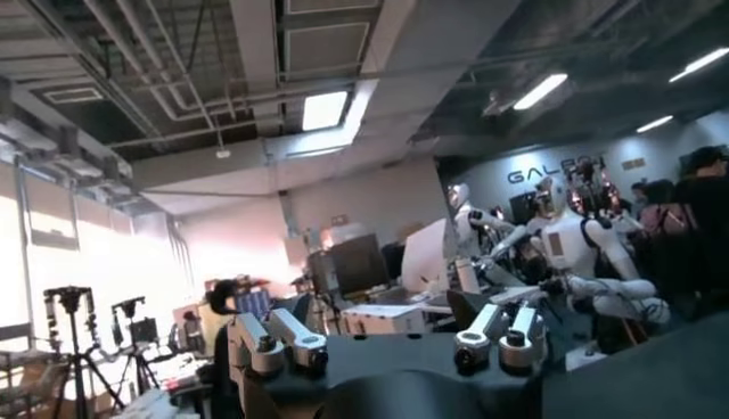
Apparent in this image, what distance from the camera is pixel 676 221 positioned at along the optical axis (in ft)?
8.918

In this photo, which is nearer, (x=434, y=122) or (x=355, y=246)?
(x=355, y=246)

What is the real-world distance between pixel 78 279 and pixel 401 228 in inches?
227.38

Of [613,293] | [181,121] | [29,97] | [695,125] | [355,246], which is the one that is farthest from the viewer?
[695,125]

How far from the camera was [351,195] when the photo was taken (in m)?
8.129

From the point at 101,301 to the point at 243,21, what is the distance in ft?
17.090

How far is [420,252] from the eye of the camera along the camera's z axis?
2.926m

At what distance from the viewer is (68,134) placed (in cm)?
501.7

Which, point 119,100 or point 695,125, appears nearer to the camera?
point 119,100

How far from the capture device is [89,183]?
611.9 centimetres

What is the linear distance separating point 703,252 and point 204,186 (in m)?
6.797

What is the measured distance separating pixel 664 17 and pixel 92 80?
23.898 ft

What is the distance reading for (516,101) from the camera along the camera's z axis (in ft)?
19.528

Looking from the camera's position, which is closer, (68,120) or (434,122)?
(68,120)

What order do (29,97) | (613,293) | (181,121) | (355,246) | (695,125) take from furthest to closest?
(695,125)
(181,121)
(29,97)
(355,246)
(613,293)

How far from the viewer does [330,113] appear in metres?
6.135

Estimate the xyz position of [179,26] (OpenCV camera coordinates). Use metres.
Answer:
(-1.928, -1.911, 3.853)

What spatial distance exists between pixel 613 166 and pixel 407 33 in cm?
517.4

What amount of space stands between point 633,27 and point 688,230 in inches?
156.88

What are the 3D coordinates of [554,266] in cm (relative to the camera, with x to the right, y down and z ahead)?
(105.9, 31.3, 208.6)

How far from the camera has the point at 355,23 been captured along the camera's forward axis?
4.320m

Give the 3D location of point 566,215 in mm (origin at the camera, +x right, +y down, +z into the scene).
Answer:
(1137, 27, 2100)

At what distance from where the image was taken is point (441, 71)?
4898 millimetres
